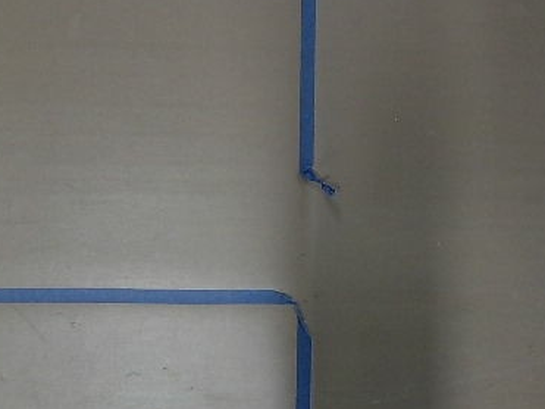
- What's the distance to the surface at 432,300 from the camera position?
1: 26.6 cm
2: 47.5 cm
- 2
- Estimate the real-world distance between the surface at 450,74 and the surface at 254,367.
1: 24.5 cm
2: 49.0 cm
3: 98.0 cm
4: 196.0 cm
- 1
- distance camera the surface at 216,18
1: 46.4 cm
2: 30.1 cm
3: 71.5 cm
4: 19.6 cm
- 1
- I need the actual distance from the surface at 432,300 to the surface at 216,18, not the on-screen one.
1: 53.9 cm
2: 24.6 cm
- 2
